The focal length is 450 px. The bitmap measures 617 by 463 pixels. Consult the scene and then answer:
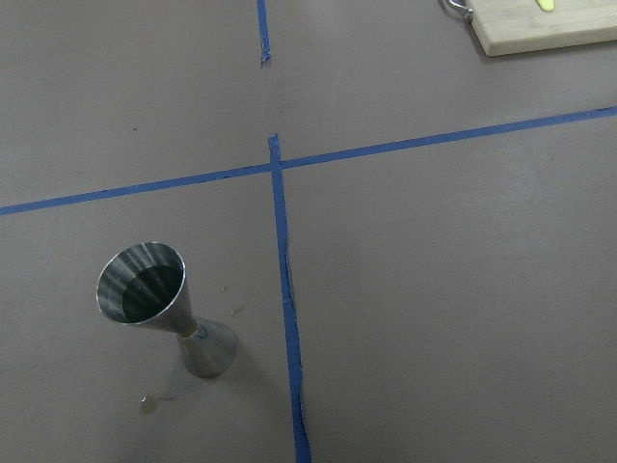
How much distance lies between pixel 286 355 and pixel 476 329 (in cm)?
13.7

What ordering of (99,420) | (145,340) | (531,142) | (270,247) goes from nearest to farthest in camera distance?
(99,420) → (145,340) → (270,247) → (531,142)

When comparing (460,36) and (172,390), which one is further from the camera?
(460,36)

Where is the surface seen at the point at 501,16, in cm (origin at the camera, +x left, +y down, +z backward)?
(-20.2, -22.8, -46.9)

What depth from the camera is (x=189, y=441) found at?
0.301 metres

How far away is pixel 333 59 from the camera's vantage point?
0.493 m

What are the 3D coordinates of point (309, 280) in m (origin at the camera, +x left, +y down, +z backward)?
(-0.001, 0.036, -0.354)

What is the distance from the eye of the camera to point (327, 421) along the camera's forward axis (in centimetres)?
29.7

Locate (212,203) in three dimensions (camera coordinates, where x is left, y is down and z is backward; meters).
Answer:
(0.087, -0.028, -0.406)

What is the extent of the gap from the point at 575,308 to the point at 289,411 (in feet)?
0.700

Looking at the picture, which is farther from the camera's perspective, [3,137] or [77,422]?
[3,137]

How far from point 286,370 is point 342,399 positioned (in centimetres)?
4.4

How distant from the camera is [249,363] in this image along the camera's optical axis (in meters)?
0.324

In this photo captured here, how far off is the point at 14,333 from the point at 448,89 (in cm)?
44.7

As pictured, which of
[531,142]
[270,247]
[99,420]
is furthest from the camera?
[531,142]

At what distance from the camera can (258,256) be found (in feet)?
1.217

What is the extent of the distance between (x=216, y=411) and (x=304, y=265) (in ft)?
0.411

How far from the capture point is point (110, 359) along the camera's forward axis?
338 millimetres

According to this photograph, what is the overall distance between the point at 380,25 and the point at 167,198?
0.313 meters

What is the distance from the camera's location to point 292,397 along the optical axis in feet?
1.010

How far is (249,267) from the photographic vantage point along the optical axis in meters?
0.366

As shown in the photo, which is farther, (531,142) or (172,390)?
(531,142)

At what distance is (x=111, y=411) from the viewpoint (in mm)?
317
